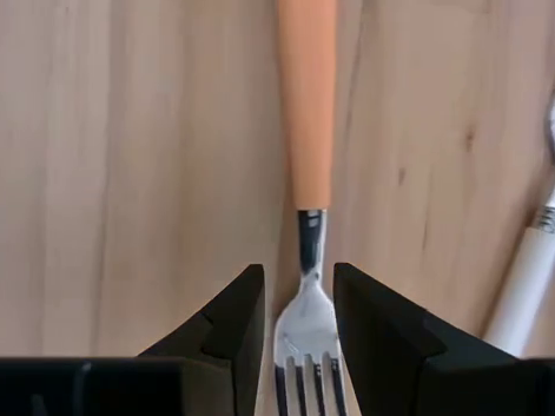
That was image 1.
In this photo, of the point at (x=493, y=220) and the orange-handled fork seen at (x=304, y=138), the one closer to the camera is the orange-handled fork seen at (x=304, y=138).
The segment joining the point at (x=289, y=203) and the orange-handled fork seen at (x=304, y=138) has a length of 22 millimeters.
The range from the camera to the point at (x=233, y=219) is 123 millimeters.
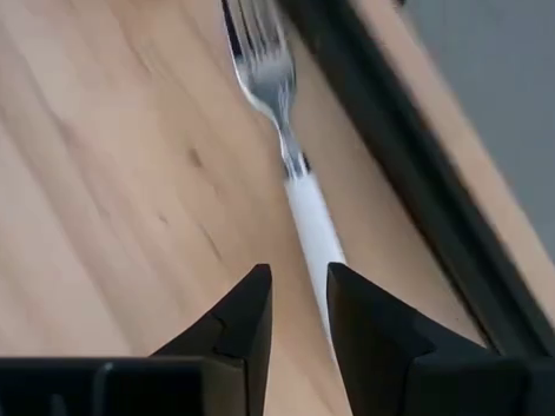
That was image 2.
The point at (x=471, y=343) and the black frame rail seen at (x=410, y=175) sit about 97 millimeters from each other.
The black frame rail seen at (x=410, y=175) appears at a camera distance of 152 millimeters.
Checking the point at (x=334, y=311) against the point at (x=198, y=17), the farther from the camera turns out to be the point at (x=198, y=17).
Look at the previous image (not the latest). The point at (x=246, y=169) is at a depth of 122 millimeters.
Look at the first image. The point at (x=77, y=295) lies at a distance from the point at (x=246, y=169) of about 64 millimeters.
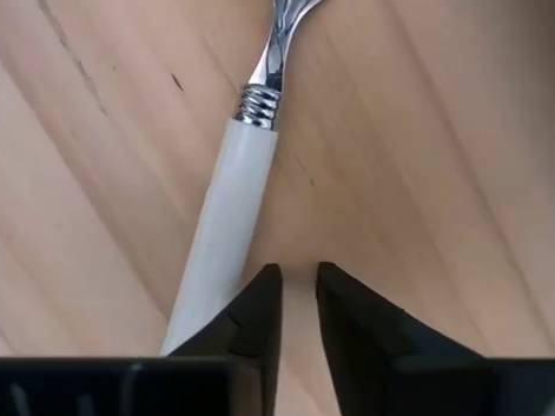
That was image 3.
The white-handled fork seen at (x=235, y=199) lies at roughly 101 millimeters from the camera.
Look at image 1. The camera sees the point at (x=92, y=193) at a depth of 111 millimeters.
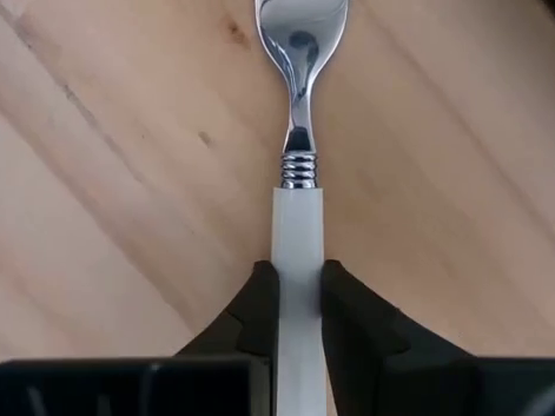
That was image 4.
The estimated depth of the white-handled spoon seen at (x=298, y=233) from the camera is 96 millimeters.
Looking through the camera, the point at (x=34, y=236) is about 104 millimeters away.
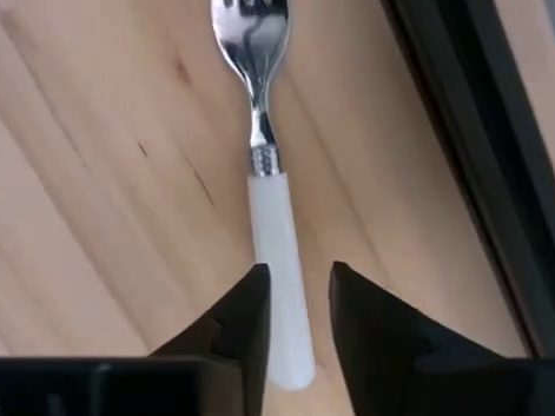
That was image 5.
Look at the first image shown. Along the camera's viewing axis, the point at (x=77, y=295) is 113 millimeters out.
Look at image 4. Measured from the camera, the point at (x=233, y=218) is 101 millimeters away.
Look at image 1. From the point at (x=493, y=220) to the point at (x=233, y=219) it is 100 millimeters.
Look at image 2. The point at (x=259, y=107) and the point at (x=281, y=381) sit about 117 millimeters from each other.
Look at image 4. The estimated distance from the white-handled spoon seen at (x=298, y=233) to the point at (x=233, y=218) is 18 millimeters.
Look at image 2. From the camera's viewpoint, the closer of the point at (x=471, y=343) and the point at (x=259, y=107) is the point at (x=471, y=343).
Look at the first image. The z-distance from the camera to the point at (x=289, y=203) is 127 millimeters.
